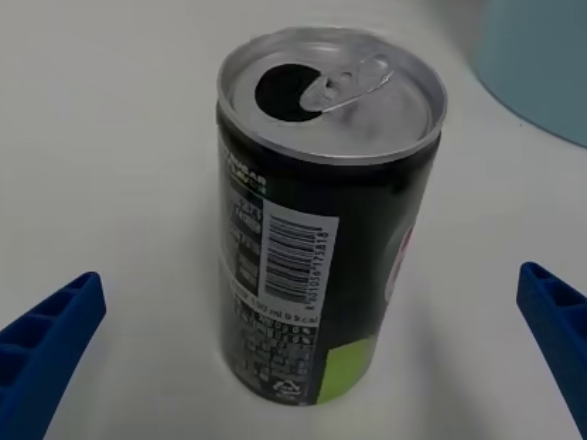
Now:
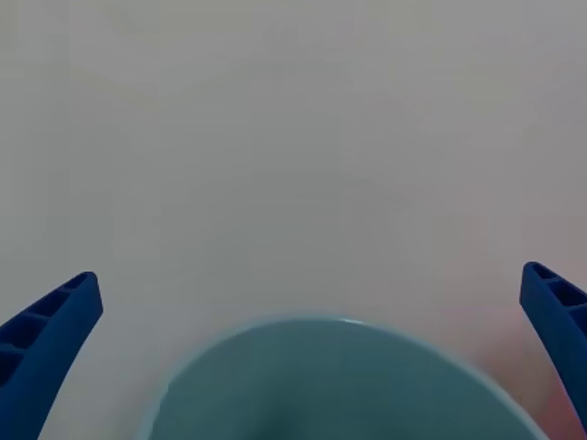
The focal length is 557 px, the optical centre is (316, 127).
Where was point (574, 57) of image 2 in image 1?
out of view
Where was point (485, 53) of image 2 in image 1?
out of view
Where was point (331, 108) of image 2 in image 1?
out of view
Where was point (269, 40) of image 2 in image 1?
out of view
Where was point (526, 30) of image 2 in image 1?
out of view
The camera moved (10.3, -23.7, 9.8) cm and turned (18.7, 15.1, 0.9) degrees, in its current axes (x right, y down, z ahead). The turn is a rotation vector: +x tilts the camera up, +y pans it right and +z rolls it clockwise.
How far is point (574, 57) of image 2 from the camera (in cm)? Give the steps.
Match in image 1: out of view, so can't triangulate
Estimated depth ~ 29.4 cm
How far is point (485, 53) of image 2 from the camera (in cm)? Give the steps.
Match in image 1: out of view, so can't triangulate
Estimated depth ~ 28.1 cm
